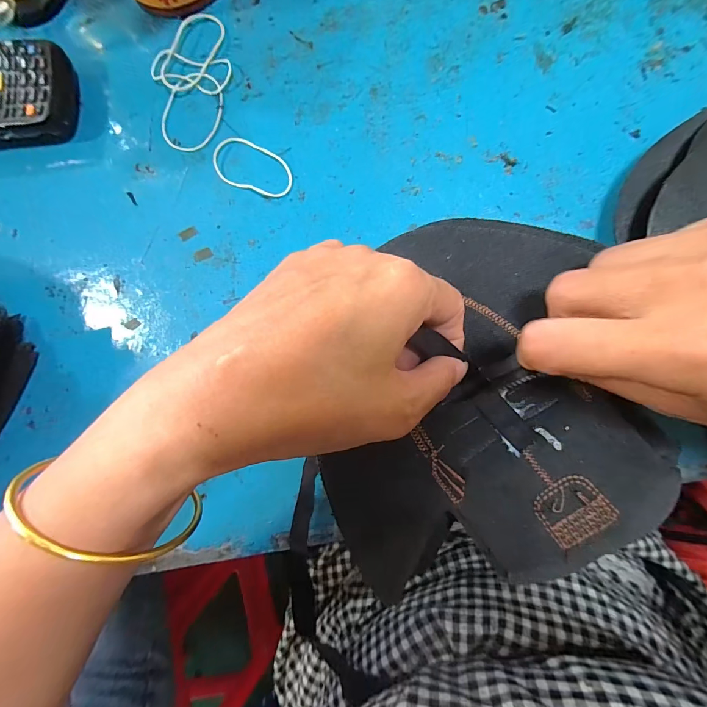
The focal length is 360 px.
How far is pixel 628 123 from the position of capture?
0.785 ft

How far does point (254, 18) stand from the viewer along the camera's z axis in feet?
0.914

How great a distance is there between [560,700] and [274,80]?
416 mm

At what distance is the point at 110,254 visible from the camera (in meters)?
0.290

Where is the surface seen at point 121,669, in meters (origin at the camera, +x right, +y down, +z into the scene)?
(-0.301, 0.410, 0.479)

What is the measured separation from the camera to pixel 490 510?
0.583 feet

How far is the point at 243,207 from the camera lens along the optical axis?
0.899ft

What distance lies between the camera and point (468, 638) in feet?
0.776

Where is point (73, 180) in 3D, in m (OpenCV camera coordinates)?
(-0.230, -0.143, 0.298)

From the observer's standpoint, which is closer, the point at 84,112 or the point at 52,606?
the point at 52,606

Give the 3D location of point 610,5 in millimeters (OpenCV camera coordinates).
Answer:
(175, -237, 244)

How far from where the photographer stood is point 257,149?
0.897ft

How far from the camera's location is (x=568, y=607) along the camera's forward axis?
247mm

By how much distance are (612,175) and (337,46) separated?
218 millimetres

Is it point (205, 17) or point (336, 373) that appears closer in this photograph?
point (336, 373)

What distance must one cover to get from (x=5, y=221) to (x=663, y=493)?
1.584ft

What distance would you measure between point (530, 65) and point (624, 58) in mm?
60

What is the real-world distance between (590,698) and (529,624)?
0.066 m

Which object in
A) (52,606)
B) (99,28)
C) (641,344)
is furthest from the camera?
(99,28)

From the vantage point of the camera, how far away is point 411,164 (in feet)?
0.849

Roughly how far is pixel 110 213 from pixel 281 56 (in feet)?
0.593

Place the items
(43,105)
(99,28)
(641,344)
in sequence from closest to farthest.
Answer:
(641,344)
(43,105)
(99,28)

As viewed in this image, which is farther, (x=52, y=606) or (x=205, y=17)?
(x=205, y=17)
